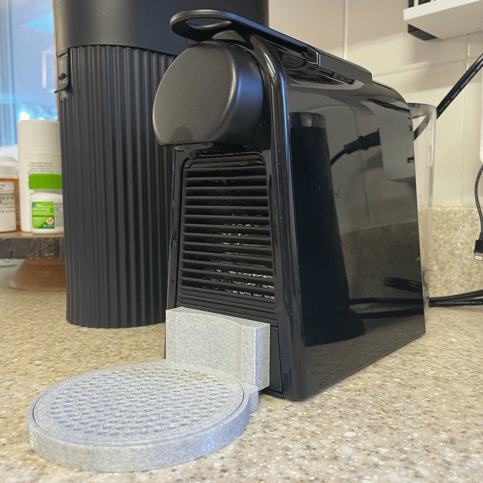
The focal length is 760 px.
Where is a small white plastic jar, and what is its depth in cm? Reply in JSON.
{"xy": [46, 204], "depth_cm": 68.0}
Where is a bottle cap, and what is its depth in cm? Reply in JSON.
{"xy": [38, 136], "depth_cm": 67.7}
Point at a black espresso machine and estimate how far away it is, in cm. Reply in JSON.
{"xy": [289, 198], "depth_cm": 42.5}
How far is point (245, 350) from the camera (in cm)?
43.0
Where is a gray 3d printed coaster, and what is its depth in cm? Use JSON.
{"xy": [138, 417], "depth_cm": 39.4}
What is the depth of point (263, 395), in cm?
44.3
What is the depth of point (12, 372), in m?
0.476
